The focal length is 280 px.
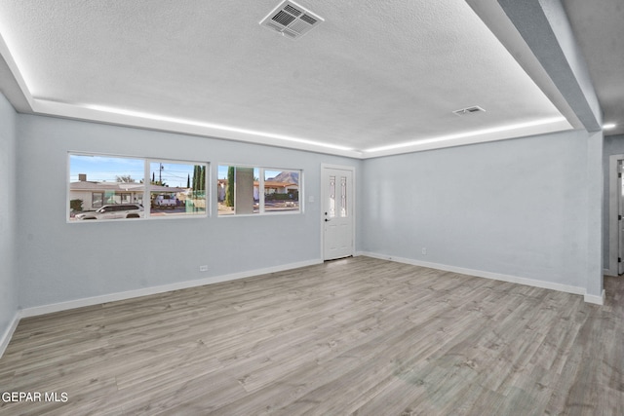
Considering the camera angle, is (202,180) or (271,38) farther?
(202,180)

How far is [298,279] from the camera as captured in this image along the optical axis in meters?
5.16

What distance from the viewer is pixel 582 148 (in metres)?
4.29

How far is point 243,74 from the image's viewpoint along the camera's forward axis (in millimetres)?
2764

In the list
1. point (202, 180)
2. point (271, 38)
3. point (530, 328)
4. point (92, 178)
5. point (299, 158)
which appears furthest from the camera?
point (299, 158)

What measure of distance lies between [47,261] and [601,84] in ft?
22.1

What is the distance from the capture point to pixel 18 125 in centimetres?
339

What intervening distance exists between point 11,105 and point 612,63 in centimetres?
608

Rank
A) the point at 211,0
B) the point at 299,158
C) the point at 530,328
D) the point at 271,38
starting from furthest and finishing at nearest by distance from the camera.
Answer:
the point at 299,158, the point at 530,328, the point at 271,38, the point at 211,0

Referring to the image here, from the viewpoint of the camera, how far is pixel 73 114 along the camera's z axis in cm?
358

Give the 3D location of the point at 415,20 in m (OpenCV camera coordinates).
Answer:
(0.71, -1.28, 1.94)

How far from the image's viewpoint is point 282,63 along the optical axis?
2.55m

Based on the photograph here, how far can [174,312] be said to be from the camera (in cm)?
361

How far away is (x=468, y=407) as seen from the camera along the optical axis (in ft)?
6.35

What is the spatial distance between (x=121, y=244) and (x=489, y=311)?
16.6ft

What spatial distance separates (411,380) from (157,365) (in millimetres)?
2123

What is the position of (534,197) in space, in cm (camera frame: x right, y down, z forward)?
(368, -18, 469)

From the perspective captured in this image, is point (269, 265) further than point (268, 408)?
Yes

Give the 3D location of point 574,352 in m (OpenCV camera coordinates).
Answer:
(2.44, 1.34, 2.64)

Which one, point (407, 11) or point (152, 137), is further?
point (152, 137)

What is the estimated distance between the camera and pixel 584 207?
4.26m

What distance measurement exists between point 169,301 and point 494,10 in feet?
14.9

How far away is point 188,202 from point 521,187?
5.63 metres
